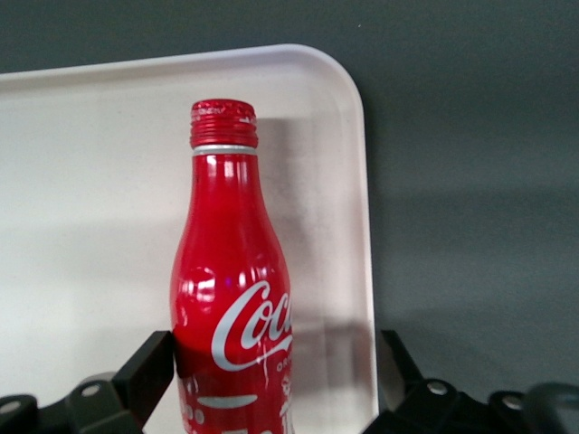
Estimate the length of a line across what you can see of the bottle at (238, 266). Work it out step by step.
Real size ≈ 4.5 cm
Opposite edges: (173, 270), (285, 264)
Apparent size = √((285 − 173)² + (270 − 264)²) = 112 px
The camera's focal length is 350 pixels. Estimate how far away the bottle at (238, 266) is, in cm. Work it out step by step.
Distance from the camera = focal length × real size / apparent size = 350 × 4.5 / 112 = 14.1 cm
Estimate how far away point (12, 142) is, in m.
0.184
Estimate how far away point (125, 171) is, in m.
0.181
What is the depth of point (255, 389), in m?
0.133
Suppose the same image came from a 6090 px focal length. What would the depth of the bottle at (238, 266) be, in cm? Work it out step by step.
Distance from the camera = focal length × real size / apparent size = 6090 × 4.5 / 112 = 244.7 cm
